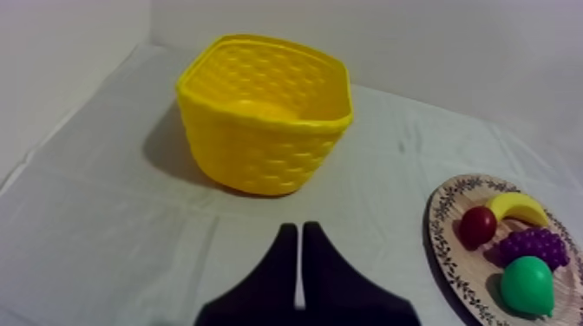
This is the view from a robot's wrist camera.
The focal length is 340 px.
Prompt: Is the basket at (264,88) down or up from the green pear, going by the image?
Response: up

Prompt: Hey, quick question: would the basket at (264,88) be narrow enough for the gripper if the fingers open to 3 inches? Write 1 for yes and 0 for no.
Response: 0

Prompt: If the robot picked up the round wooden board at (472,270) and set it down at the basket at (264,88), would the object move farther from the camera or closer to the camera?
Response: farther

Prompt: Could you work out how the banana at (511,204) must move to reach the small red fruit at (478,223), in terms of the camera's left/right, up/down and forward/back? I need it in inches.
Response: left: 3.7, down: 0.6 and back: 2.0

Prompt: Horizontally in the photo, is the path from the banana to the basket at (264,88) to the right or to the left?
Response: left

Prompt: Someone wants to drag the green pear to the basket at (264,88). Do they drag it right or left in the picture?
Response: left

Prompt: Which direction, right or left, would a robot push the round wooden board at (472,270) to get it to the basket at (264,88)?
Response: left

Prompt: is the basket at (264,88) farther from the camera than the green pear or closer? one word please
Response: farther

